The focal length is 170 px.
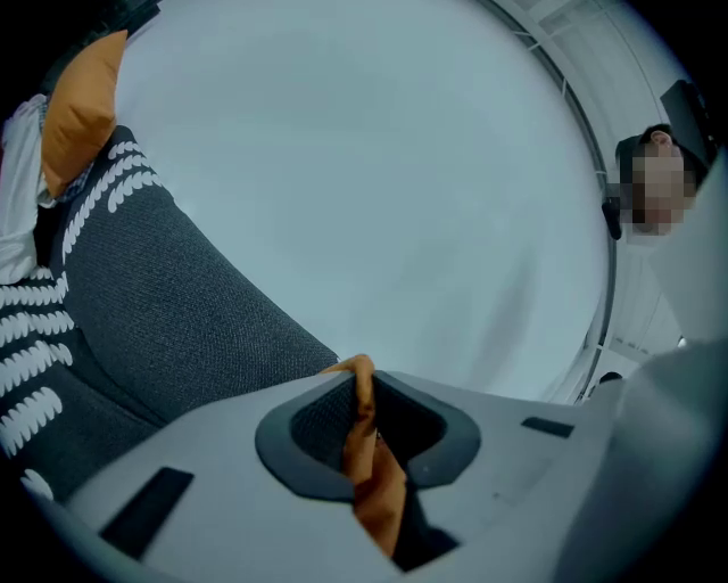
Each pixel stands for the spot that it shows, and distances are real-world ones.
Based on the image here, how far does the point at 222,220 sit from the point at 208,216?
2.9 centimetres

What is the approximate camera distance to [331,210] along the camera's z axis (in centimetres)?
26.1

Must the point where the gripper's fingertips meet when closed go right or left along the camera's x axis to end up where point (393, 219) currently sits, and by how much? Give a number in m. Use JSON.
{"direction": "right", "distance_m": 0.046}

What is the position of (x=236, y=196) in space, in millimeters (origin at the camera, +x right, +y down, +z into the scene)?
(-206, -151, 224)

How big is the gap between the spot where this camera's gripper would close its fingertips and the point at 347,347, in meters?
0.211

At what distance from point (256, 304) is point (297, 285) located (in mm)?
71

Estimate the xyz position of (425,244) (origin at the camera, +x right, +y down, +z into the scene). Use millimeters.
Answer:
(120, -84, 307)

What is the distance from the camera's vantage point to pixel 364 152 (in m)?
0.251

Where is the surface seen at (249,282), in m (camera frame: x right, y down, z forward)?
(-0.177, -0.009, 0.242)

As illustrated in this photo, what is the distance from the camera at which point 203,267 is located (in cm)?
19.0

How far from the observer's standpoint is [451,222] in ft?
1.017

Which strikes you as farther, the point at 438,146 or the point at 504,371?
the point at 504,371

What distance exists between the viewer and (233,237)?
0.237m

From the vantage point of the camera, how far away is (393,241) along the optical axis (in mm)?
293

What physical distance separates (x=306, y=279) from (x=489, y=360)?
1.797 feet

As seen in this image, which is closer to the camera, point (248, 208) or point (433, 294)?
point (248, 208)

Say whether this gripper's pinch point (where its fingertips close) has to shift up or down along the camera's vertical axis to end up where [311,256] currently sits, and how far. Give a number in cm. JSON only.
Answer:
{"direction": "up", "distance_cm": 10.5}

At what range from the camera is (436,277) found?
32.5 cm

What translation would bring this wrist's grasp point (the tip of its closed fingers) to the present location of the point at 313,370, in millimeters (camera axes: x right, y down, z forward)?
(-82, 71, 130)

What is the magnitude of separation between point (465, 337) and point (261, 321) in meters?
0.435

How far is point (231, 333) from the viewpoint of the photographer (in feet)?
0.639

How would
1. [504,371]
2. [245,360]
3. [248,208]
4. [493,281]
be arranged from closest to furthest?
[245,360], [248,208], [493,281], [504,371]

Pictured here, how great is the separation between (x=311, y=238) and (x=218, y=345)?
206mm

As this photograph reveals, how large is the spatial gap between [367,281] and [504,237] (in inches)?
14.58

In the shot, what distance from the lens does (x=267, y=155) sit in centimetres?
22.1

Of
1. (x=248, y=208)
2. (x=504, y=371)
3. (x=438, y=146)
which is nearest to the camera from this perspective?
(x=248, y=208)

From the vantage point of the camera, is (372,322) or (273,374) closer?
(273,374)
